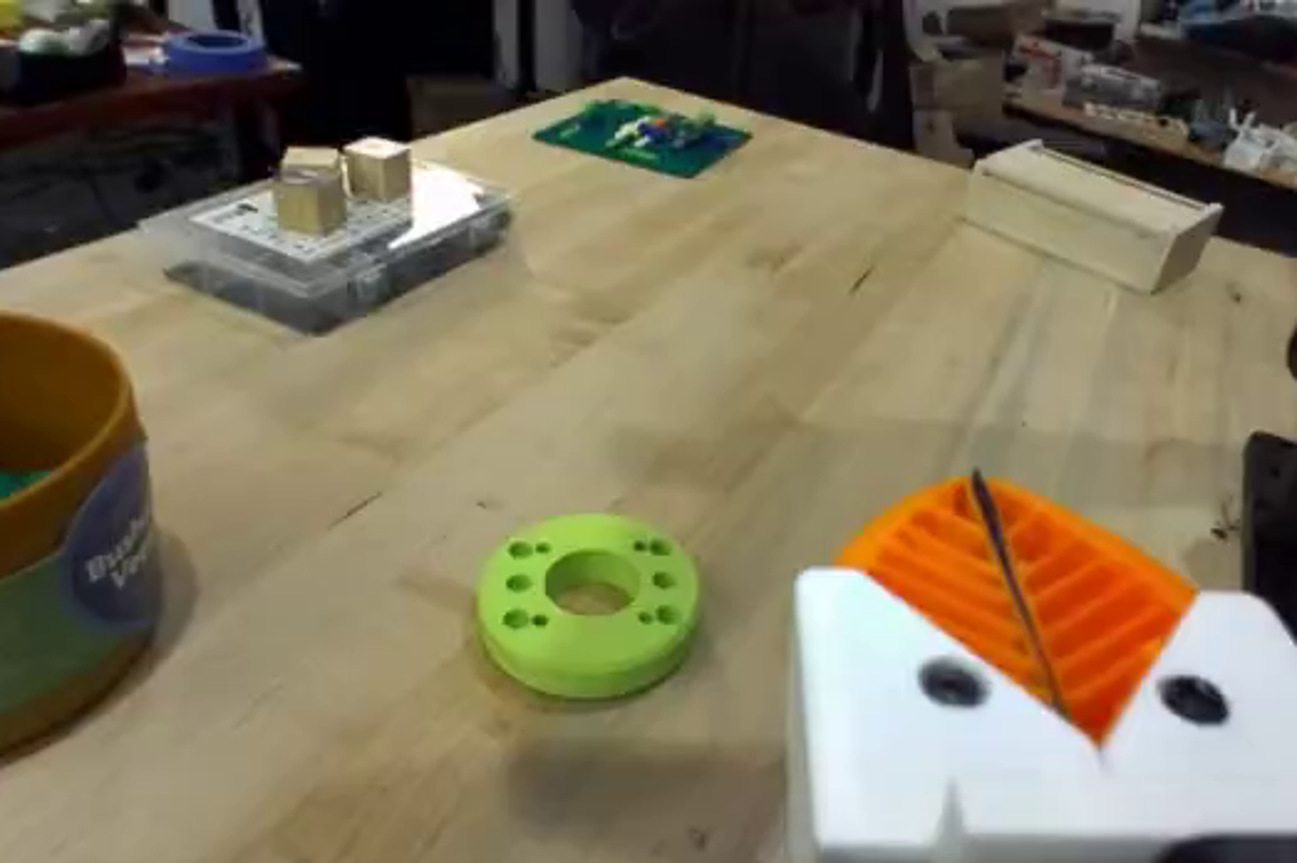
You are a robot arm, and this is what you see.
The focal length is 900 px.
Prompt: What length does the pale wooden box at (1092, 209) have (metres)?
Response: I'd guess 0.20 metres.

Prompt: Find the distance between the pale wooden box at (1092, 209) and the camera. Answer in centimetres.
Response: 73 centimetres from the camera.

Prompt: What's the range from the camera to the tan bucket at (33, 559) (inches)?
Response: Maybe 10 inches.

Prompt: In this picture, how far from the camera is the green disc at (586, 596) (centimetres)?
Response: 38 centimetres from the camera.

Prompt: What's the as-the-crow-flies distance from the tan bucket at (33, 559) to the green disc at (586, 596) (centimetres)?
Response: Straight line: 18 centimetres.

